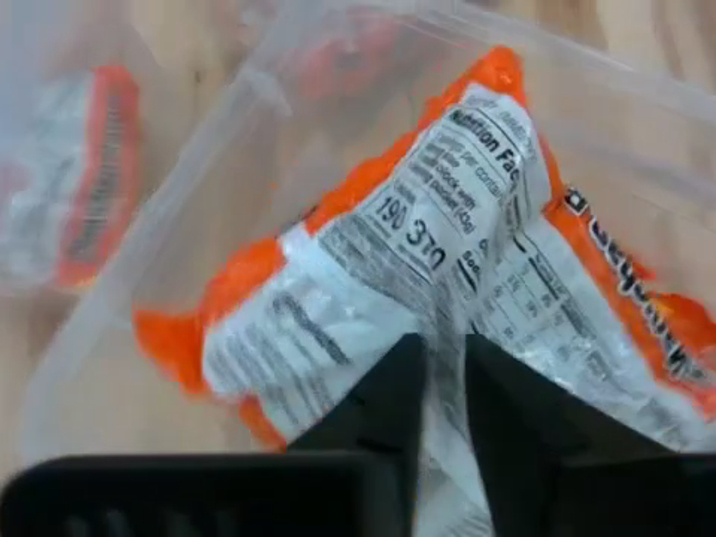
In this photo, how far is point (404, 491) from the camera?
6.0 centimetres

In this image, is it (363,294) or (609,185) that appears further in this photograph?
(609,185)

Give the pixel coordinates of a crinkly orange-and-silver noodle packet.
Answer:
(424, 284)

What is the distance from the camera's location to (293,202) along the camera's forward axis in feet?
1.04

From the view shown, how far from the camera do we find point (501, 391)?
75mm

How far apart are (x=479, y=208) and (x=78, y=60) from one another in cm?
39.0

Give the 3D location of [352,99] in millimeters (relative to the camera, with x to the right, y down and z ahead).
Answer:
(-3, -116, 333)

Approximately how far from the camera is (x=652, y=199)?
292 mm

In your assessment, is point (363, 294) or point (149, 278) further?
point (149, 278)

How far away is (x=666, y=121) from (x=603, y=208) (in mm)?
78

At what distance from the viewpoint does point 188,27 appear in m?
0.37

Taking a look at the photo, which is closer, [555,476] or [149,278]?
[555,476]

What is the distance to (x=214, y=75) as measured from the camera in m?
0.35

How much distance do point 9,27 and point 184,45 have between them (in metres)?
0.15

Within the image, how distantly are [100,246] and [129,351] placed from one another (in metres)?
0.08

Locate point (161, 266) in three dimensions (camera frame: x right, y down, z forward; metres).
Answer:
(-0.123, -0.001, 0.315)

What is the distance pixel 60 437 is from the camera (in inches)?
11.45

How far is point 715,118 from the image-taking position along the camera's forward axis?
0.974 ft
